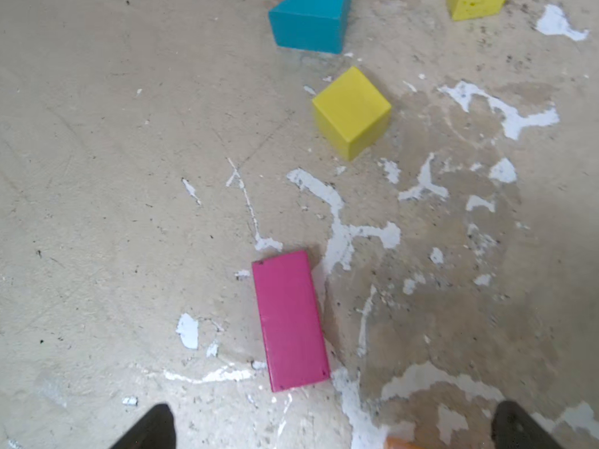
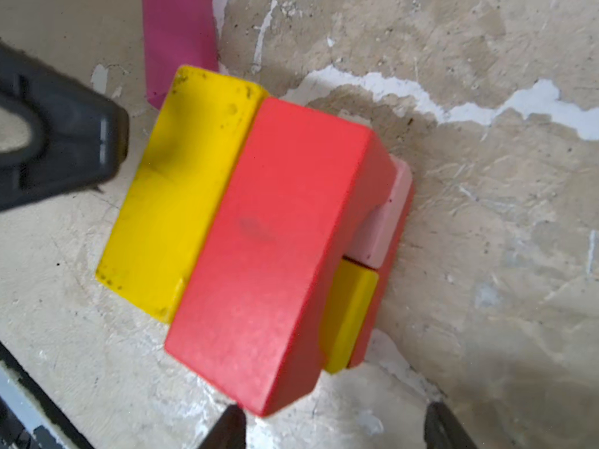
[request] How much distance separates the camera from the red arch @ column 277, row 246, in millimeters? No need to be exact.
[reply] About 83 mm
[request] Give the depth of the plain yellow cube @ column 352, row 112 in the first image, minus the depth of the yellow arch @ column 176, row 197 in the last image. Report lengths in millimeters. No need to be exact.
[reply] 102 mm
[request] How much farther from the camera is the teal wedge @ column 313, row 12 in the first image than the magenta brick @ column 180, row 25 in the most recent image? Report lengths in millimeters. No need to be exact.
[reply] 41 mm
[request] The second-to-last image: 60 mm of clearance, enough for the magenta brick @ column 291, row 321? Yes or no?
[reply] Yes
